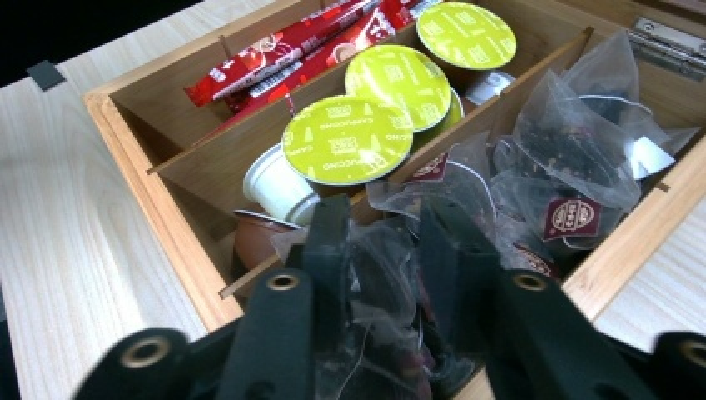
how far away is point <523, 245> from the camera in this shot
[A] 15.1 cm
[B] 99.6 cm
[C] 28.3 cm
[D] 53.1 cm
A

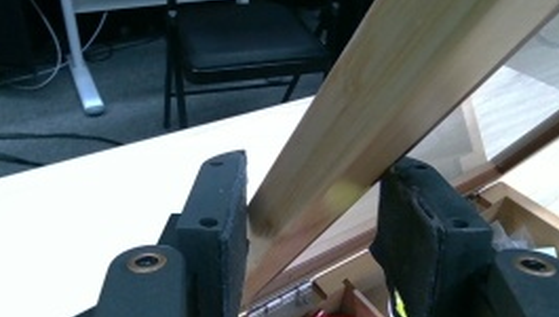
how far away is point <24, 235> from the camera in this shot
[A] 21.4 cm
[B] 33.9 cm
B

